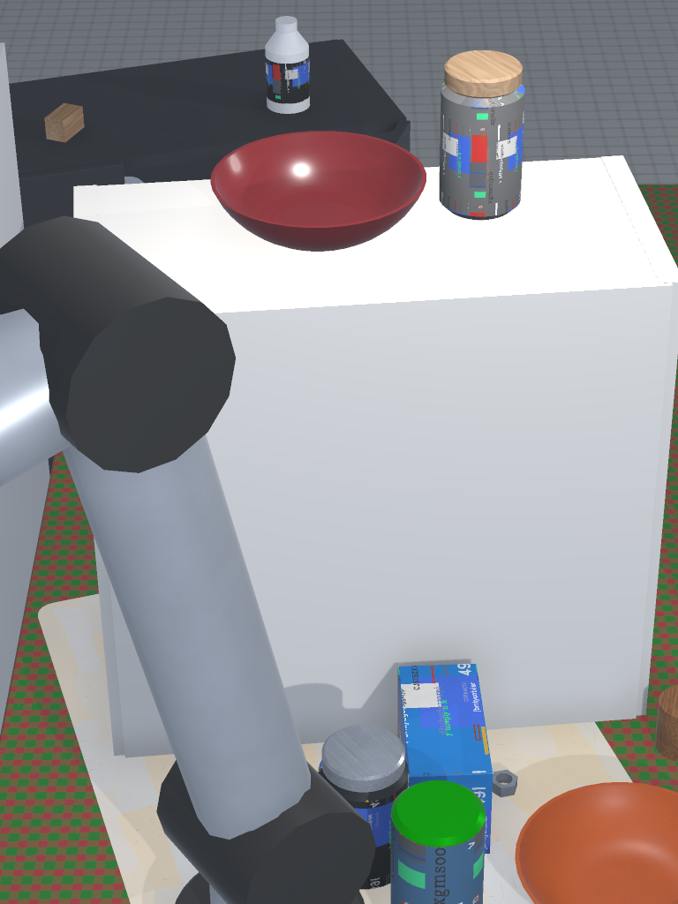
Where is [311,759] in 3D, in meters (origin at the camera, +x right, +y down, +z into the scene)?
(-0.022, 0.247, 1.719)

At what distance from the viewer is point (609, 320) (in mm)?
1543

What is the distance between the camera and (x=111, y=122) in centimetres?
298.8

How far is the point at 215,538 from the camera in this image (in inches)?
50.25

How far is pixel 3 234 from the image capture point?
8.018 ft

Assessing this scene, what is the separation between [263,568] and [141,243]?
0.863 ft

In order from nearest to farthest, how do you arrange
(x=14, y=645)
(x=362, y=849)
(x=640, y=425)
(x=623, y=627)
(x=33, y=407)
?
1. (x=33, y=407)
2. (x=362, y=849)
3. (x=640, y=425)
4. (x=623, y=627)
5. (x=14, y=645)

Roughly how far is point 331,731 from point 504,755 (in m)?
0.140

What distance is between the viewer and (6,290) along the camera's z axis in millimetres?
1191

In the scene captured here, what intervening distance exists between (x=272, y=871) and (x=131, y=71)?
6.300 ft

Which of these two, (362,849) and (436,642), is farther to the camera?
(436,642)

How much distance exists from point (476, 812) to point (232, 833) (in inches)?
6.98

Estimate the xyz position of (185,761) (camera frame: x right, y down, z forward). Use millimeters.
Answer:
(-100, 201, 1395)

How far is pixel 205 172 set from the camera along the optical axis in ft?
10.727

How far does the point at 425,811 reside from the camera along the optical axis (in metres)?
1.492

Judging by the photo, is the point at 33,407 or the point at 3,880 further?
the point at 3,880

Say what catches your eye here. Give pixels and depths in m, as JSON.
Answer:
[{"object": "bowl", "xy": [319, 188], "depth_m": 1.647}, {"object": "nut", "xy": [504, 779], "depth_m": 1.692}]

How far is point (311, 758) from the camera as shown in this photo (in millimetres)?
1720
